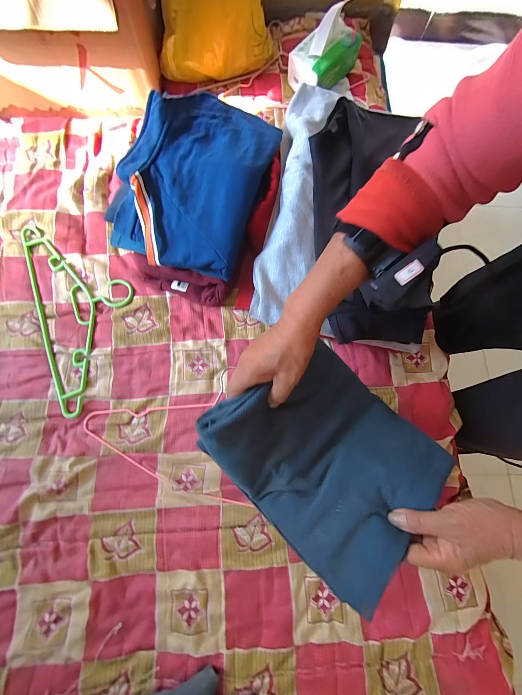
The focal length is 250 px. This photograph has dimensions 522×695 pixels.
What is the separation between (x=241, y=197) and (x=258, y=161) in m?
0.081

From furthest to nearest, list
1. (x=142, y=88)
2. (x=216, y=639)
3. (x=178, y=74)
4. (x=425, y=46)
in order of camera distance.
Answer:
(x=425, y=46) → (x=178, y=74) → (x=142, y=88) → (x=216, y=639)

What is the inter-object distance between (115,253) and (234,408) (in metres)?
0.433

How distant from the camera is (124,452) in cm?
42.3

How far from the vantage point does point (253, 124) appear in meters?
0.470

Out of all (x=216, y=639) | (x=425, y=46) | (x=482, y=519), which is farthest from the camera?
(x=425, y=46)

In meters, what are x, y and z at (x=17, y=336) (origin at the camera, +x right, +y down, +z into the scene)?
(-0.440, -0.019, 0.450)

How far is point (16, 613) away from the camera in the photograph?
1.194ft

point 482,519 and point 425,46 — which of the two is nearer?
point 482,519

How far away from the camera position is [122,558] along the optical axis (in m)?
0.386

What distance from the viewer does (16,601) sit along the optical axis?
36.6cm

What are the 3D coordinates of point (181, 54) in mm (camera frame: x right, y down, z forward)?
(-175, -646, 549)

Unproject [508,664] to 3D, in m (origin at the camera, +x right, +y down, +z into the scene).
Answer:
(0.361, 0.464, 0.365)

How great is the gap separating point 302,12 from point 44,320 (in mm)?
951

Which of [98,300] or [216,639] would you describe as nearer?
[216,639]

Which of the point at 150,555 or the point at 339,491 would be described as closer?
the point at 339,491

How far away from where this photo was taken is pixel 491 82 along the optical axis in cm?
17.5

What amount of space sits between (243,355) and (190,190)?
314 mm

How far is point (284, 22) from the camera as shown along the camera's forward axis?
625 mm

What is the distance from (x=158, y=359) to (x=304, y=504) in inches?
13.13

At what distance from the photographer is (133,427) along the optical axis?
0.436m

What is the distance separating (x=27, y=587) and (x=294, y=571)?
15.88 inches

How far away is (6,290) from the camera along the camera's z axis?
468mm
